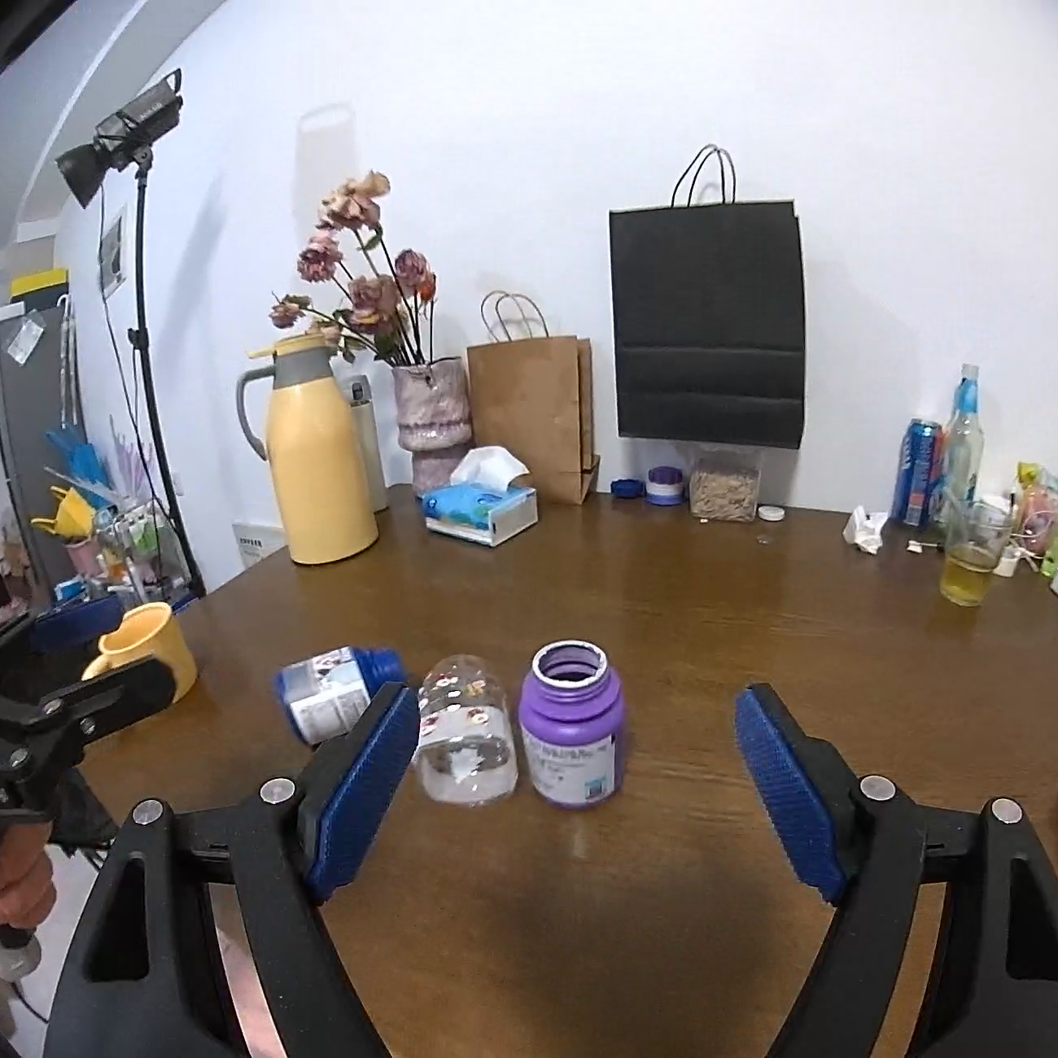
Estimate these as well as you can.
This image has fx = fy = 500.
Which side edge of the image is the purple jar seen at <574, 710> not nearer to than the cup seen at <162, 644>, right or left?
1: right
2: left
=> 2
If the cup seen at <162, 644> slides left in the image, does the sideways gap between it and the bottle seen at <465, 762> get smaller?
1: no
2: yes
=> 1
